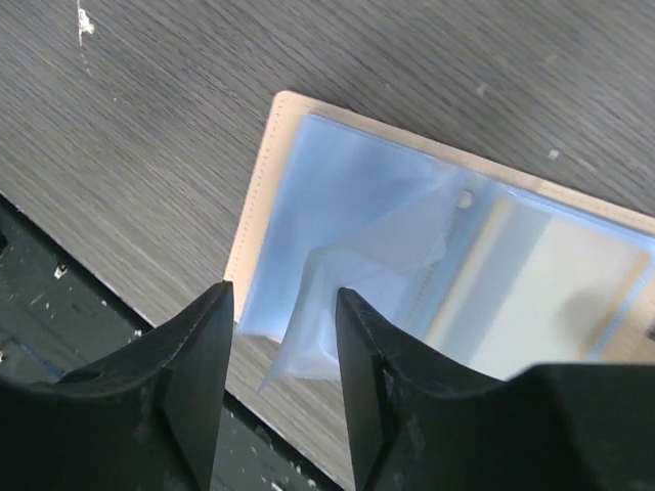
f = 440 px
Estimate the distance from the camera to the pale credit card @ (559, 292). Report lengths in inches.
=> 6.7 inches
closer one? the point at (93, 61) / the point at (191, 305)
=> The point at (191, 305)
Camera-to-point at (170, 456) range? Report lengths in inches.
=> 2.9 inches
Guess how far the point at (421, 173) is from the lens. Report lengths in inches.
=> 6.6 inches
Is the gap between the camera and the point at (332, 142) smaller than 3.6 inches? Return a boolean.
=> False
